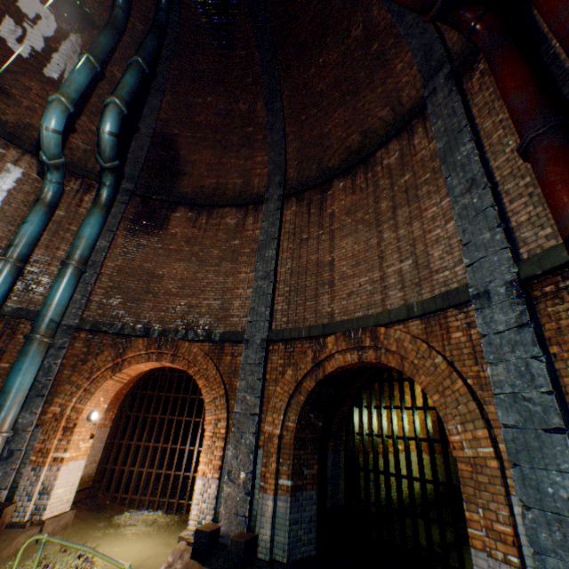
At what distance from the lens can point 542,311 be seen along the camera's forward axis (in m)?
3.59

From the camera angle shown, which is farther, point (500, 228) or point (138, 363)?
point (138, 363)

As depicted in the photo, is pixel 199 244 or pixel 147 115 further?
pixel 147 115

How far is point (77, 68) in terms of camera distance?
8164 mm

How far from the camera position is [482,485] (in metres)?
3.62

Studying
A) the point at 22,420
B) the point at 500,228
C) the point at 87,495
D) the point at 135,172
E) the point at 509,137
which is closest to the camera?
the point at 500,228

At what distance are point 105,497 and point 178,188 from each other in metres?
10.5

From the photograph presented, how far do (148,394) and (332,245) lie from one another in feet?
27.1

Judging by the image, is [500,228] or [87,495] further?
[87,495]

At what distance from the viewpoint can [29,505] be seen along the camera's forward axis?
20.6 feet

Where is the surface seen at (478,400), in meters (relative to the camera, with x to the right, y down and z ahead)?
(2.74, 1.64, 4.02)

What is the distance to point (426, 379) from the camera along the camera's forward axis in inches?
189

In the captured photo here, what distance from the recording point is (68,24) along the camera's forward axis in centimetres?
955

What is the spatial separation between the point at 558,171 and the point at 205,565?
26.8 feet

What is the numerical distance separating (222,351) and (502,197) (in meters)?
6.98

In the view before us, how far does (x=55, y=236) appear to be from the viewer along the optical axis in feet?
28.3

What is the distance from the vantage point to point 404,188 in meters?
6.61

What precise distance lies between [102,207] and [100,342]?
13.9 feet

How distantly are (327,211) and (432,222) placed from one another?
3409mm

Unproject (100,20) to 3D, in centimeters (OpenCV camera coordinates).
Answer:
(-644, -923, 993)

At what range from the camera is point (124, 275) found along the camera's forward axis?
8.98 meters

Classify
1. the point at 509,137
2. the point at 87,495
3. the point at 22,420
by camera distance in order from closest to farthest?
the point at 509,137 → the point at 22,420 → the point at 87,495

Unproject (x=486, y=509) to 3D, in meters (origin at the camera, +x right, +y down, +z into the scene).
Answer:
(2.50, 2.79, 3.52)
